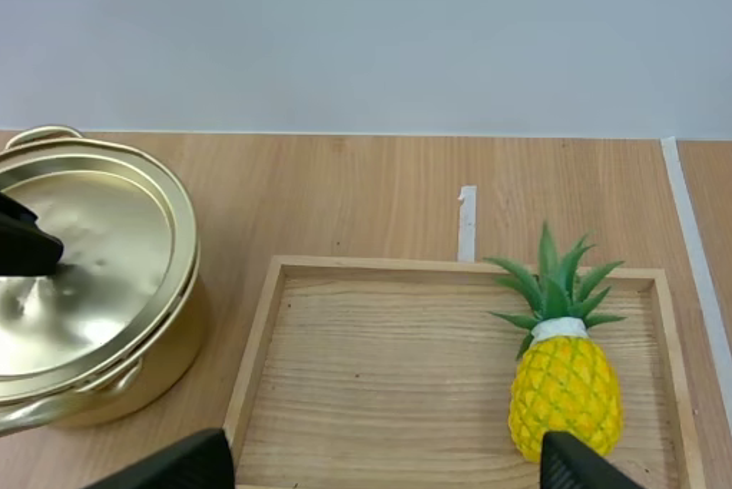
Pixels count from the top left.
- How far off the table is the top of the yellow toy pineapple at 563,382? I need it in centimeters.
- 7.4 cm
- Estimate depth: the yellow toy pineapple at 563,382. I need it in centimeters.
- 27.2 cm
